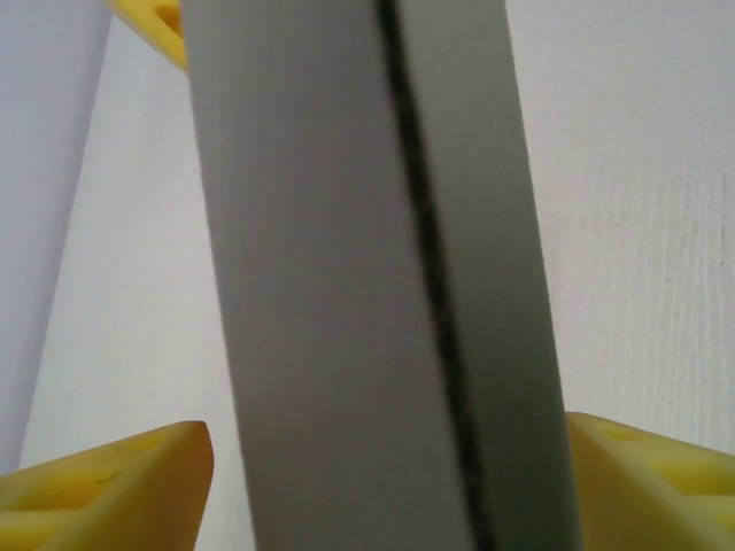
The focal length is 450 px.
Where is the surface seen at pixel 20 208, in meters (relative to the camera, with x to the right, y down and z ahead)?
(-0.383, -0.075, 0.495)

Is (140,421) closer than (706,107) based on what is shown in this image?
No

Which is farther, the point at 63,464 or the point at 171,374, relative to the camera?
the point at 171,374

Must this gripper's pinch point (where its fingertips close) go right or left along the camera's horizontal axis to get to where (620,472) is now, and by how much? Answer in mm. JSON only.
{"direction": "right", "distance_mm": 36}

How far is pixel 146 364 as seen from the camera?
1.157 ft

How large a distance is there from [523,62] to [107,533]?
0.816 ft

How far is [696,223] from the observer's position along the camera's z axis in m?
0.177

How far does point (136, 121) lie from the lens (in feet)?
1.395

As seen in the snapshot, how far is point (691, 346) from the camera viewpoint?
0.171 meters

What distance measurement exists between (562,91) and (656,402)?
145 mm

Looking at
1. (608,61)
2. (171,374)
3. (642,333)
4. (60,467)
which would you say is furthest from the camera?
(171,374)

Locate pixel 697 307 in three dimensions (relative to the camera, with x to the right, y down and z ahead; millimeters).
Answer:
(129, 12, 172)

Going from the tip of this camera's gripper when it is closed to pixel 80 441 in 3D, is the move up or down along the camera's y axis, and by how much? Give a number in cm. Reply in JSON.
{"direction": "down", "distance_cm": 10.8}

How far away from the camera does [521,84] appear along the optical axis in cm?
22.6

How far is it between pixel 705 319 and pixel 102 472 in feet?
0.655

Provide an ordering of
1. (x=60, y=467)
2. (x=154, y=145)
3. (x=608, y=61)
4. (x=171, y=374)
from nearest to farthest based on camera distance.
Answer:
(x=60, y=467), (x=608, y=61), (x=171, y=374), (x=154, y=145)

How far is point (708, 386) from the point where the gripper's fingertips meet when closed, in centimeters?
14.7

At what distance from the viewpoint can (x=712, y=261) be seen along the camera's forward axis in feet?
0.565

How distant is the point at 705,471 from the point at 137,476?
87 mm

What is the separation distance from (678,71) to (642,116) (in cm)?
2.2

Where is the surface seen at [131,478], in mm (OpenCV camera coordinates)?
(-36, 31, 68)

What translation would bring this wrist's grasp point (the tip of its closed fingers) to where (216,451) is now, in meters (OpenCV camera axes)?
(-0.100, 0.082, 0.204)

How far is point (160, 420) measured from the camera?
0.332 metres

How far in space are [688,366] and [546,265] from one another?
2.62 inches

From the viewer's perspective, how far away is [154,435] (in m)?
0.084

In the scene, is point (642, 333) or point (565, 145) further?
point (565, 145)

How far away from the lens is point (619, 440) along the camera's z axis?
7.6 centimetres
